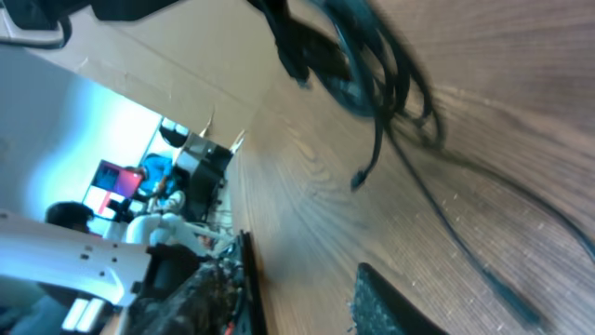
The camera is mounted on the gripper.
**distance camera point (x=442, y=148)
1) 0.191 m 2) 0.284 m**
2)

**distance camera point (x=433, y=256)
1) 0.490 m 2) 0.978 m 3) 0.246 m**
3)

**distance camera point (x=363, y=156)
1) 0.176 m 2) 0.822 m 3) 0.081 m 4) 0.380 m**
4)

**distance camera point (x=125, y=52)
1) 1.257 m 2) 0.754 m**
2)

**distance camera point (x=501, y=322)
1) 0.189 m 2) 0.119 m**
1)

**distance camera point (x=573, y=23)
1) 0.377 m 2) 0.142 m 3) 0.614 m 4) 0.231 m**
4)

